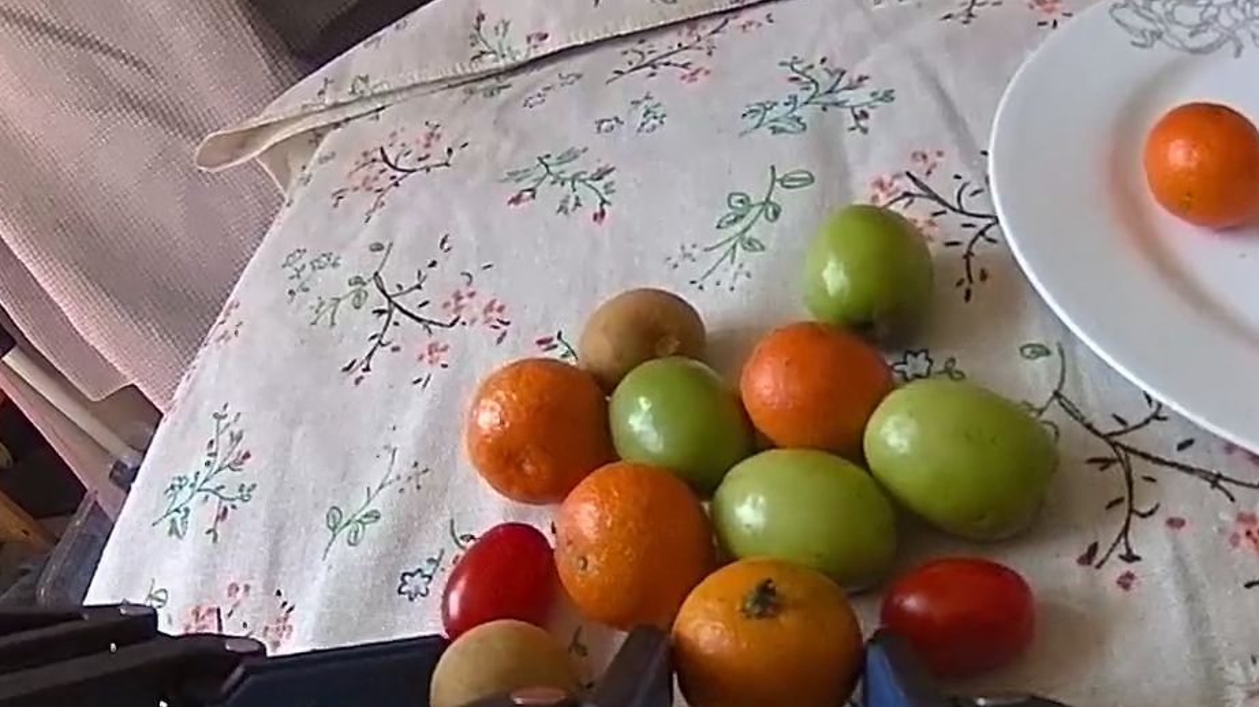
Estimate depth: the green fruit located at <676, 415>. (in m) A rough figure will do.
0.21
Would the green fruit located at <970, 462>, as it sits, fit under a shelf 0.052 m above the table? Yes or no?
Yes
